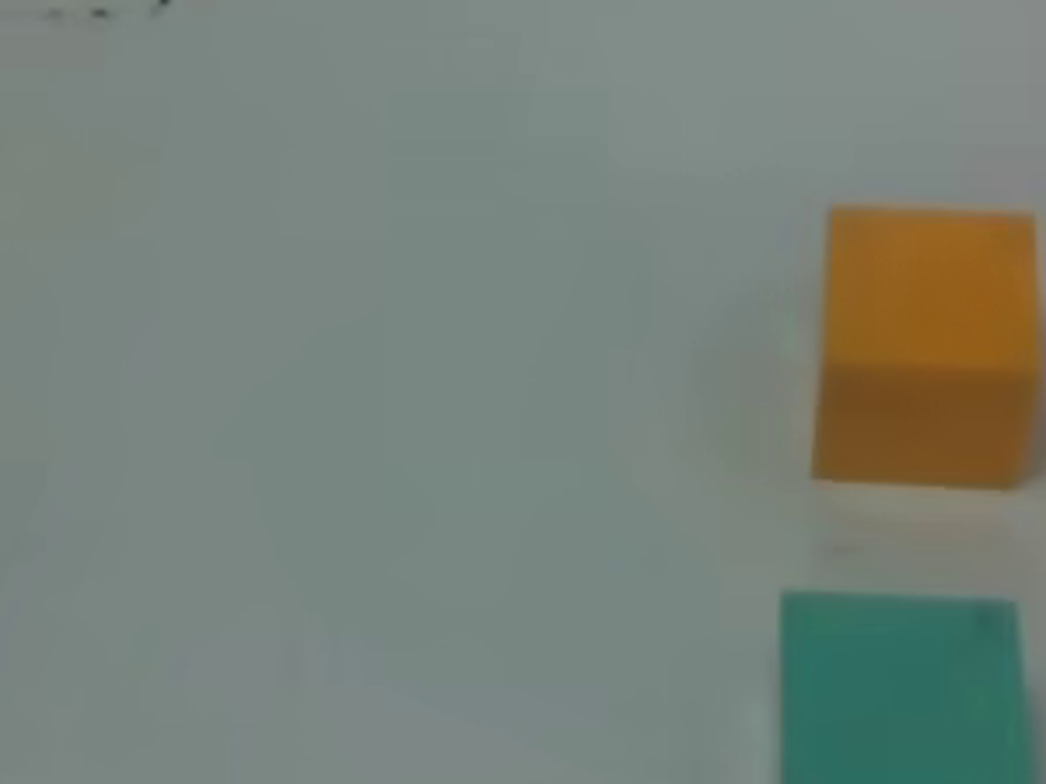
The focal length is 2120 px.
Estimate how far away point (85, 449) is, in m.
0.457
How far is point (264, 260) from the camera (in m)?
0.488
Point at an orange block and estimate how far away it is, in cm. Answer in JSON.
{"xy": [932, 355], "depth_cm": 40.6}
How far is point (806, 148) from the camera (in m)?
0.496
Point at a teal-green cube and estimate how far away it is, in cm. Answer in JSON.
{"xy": [911, 757], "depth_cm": 35.6}
